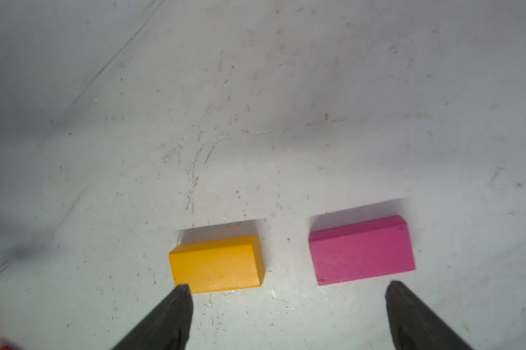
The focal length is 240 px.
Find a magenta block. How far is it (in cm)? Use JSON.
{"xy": [361, 251], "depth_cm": 14.5}
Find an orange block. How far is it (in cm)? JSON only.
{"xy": [217, 265], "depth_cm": 15.8}
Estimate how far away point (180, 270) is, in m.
0.162
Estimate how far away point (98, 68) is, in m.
0.171
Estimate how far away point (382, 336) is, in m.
0.164
